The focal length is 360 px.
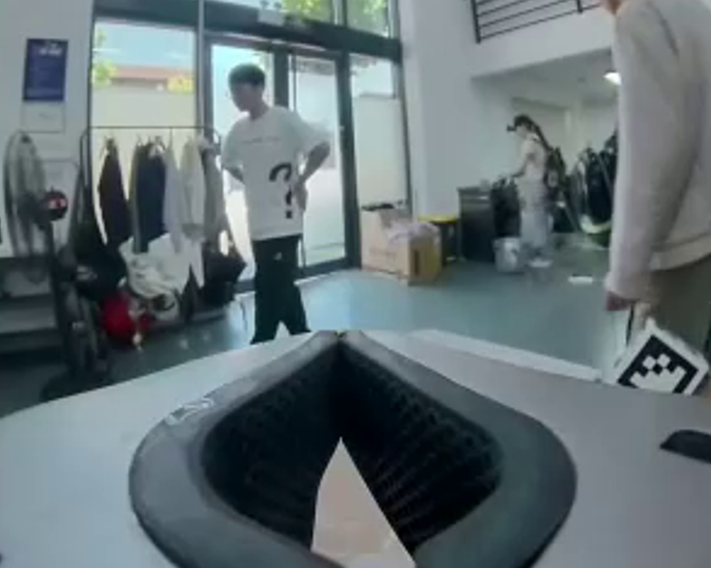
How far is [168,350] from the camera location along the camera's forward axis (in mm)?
2508

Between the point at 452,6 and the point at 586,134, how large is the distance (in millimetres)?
4834

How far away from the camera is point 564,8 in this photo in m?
3.457

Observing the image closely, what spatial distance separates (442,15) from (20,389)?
5.927 m

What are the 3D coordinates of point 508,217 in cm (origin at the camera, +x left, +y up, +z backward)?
(-189.0, 74.1, -436.6)

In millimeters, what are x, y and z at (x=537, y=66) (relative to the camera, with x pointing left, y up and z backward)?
(-2623, 2812, -4197)

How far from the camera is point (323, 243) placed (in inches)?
159.65

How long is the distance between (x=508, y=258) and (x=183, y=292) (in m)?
3.104

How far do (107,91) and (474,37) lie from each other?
5065mm

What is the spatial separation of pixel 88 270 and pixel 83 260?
4.19 inches

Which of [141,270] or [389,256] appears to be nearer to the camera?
[141,270]

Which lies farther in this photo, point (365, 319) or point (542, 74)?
point (542, 74)

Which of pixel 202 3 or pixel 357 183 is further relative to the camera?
pixel 357 183

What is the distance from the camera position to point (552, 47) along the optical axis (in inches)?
149.72

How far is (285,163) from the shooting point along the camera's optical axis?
1.952 m

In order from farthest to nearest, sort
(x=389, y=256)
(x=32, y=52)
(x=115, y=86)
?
(x=389, y=256), (x=115, y=86), (x=32, y=52)

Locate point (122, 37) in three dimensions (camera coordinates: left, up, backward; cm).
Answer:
(196.6, 190.2, -220.2)

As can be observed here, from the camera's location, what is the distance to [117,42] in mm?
2191

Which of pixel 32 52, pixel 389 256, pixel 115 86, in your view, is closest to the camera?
pixel 32 52

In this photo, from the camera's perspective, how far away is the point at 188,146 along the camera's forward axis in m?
2.498

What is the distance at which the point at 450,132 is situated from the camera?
4638 mm

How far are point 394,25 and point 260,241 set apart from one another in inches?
148.39

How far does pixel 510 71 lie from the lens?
14.833ft
